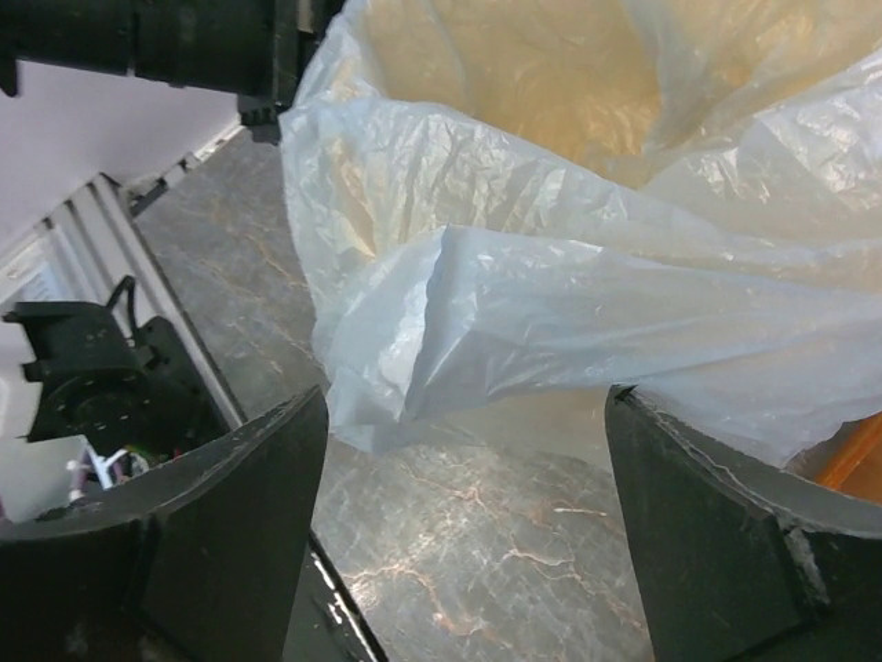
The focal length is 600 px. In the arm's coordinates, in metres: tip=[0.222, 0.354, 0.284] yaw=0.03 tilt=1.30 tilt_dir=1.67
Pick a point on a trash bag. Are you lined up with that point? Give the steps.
Trash bag: pixel (833, 137)
Going straight down, the gripper lands at: (464, 399)
Offset right in the picture ≈ 0.106 m
Offset up in the picture ≈ 0.079 m
Picture right, in the arm's axes = (cos(yaw), sin(yaw)) = (cos(0.03), sin(0.03)) = (1.000, 0.030)
Picture up, in the arm's axes = (-sin(yaw), cos(yaw)) = (-0.030, 1.000)
Move = offset right * picture right + offset up * picture up = 0.106 * (1.000, 0.030) + 0.079 * (-0.030, 1.000) = (0.104, 0.082) m
New position = tip + move = (0.222, 0.354) + (0.104, 0.082) = (0.326, 0.436) m
Length of the move = sqrt(0.104^2 + 0.082^2) = 0.132 m
Lined up (within 0.02 m)? 0.132 >= 0.02, so no
